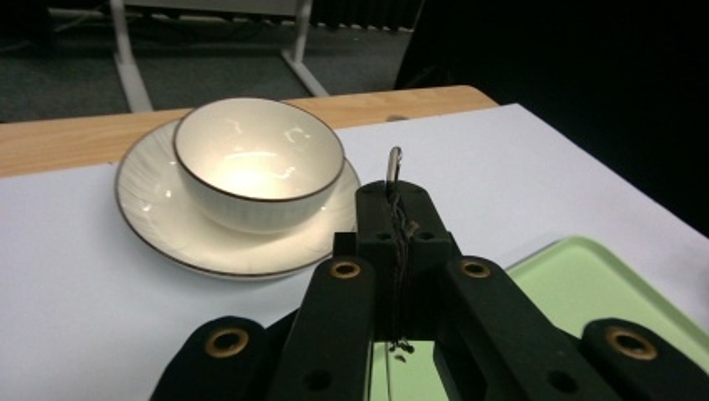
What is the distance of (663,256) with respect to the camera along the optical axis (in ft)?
1.36

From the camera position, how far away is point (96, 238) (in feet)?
0.81

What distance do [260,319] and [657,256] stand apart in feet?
1.46

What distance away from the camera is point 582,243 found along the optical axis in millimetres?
376

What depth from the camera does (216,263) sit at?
0.24 m

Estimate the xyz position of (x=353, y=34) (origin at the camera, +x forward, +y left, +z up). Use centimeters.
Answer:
(237.2, 0.7, 109.3)

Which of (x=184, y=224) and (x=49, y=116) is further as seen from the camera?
(x=49, y=116)

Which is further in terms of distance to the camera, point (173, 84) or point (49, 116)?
point (173, 84)

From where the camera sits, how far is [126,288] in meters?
0.23

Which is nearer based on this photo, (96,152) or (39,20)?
(96,152)

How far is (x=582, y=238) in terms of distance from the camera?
0.38 meters

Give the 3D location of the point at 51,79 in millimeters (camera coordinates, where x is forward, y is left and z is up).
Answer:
(1294, 1091, 437)

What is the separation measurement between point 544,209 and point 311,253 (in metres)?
0.29

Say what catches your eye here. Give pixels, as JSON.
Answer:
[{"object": "handle", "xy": [393, 162]}]

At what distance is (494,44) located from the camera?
4.242 feet

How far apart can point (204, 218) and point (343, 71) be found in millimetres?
1820

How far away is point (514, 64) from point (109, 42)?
1647 mm

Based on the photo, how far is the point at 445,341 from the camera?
79 mm
